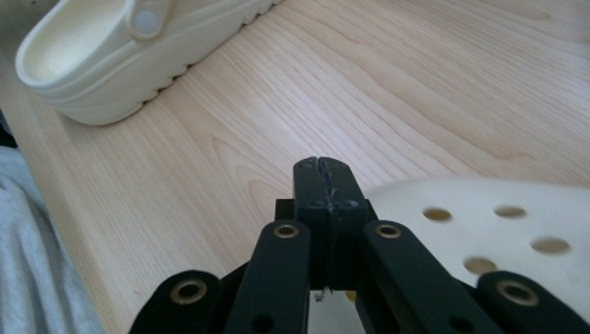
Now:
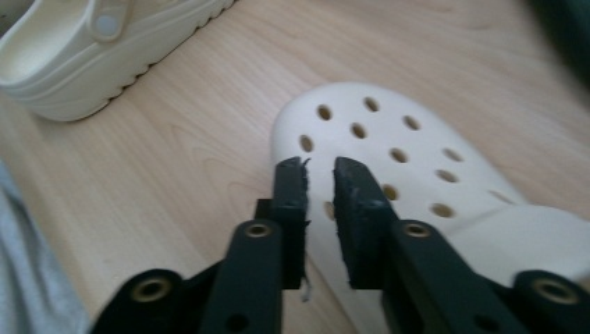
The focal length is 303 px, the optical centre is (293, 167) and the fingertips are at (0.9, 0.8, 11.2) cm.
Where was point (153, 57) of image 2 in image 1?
[193, 57]
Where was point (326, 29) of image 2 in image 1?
[393, 35]
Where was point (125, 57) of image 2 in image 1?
[164, 57]
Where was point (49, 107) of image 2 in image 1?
[80, 110]
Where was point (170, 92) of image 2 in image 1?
[211, 98]
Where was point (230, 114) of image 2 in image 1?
[280, 130]
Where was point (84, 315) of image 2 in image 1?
out of view
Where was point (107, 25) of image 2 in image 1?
[147, 21]
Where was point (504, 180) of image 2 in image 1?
out of view
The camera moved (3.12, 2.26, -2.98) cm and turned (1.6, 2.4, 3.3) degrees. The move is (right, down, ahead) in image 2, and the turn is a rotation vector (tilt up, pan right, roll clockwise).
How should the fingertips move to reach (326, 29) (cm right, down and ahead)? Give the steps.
Same point in image 1: (393, 35)
Lens distortion: small
Corrected for the turn = (393, 35) rotated by (-1.6, -2.4, -3.3) degrees = (371, 41)
Parallax in x = 371 − 326 = 45 px
Pixels from centre = 371 − 293 = 78 px
Depth = (focal length × move right − pixels from centre × move ahead) / parallax = (303 × 3.12 − 78 × (-2.98)) / 45 = (945.36 − (-232.44)) / 45 = 1177.8 / 45 = 26.2 cm
Right of the camera = (x − centre x) × depth / focal length = (326 − 293) × 26.2 / 303 = 2.9 cm
Down from the camera = (y − centre y) × depth / focal length = (29 − 167) × 26.2 / 303 = -11.9 cm
Offset = (right, down, depth) − fingertips = (2.9, -11.9, 26.2) − (0.9, 0.8, 11.2) = (2.0, -12.7, 15.0) cm
Between the fingers? no
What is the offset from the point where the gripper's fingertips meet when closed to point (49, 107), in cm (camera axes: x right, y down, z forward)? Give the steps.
Same point in image 1: (80, 110)
Lens distortion: small
Corrected for the turn = (80, 110) rotated by (-1.6, -2.4, -3.3) degrees = (59, 130)
Parallax in y = 130 − 107 = 23 px
Pixels from centre = 130 − 167 = -37 px
Depth = (focal length × move down − pixels from centre × move ahead) / parallax = (303 × 2.26 − (-37) × (-2.98)) / 23 = (684.78 − 110.26) / 23 = 574.52 / 23 = 25.0 cm
Right of the camera ≈ -20.4 cm
Down from the camera ≈ -5.0 cm
Offset = (right, down, depth) − fingertips = (-20.4, -5.0, 25.0) − (0.9, 0.8, 11.2) = (-21.3, -5.8, 13.8) cm
Between the fingers? no
